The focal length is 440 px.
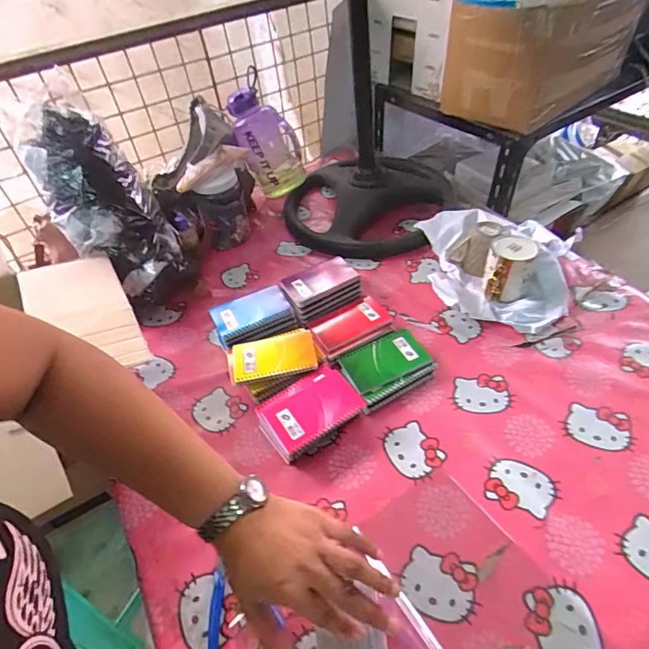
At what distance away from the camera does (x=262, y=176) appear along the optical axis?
1.075 metres

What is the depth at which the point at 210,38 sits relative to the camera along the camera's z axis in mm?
975

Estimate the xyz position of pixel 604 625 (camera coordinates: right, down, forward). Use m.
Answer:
(0.292, 0.315, 0.455)

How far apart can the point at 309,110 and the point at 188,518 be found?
1.102 m

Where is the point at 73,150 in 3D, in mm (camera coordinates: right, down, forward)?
(-423, -294, 735)

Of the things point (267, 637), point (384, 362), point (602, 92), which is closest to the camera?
point (267, 637)

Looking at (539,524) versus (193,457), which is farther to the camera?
(539,524)

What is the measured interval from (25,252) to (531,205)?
1.173 meters

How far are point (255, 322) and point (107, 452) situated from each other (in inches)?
16.08

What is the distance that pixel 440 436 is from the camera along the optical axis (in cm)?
62.3

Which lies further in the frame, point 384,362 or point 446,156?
point 446,156

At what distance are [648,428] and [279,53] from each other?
1.064m

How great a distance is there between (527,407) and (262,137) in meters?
0.867

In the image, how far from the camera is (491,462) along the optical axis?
1.926ft

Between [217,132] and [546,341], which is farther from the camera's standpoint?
[217,132]

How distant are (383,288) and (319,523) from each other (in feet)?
1.756

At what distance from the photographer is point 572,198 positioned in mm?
1102

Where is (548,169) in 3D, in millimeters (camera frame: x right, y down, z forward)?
(579, -400, 1123)

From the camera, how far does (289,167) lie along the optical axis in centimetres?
108.4

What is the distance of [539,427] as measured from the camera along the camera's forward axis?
619mm

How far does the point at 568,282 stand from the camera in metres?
0.802

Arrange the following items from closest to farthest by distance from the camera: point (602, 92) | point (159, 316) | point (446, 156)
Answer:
point (159, 316)
point (602, 92)
point (446, 156)

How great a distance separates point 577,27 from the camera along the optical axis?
0.799 metres
